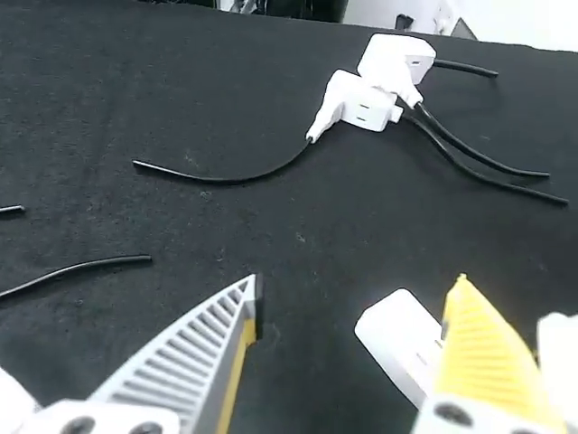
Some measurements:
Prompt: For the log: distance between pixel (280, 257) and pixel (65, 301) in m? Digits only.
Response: 0.105

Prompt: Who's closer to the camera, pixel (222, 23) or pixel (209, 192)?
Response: pixel (209, 192)

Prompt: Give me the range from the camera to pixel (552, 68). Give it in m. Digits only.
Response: 0.373

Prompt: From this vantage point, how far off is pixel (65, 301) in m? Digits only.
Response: 0.191

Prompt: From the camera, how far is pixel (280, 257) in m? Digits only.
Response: 0.220

